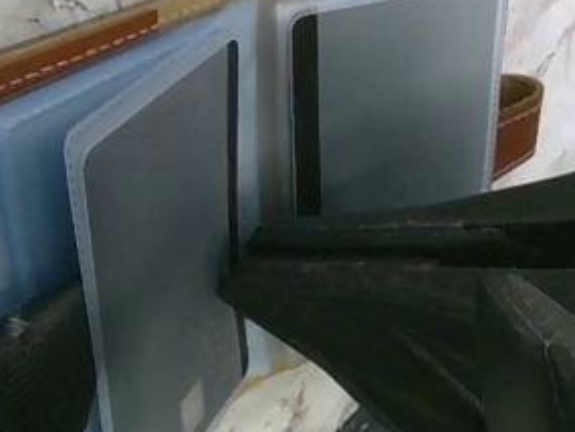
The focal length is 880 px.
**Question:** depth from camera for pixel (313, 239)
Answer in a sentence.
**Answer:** Pixel (313, 239) sits about 185 millimetres away.

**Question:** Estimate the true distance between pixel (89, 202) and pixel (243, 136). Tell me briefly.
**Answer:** Straight line: 49 millimetres.

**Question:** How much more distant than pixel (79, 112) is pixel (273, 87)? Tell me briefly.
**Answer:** Approximately 42 millimetres.

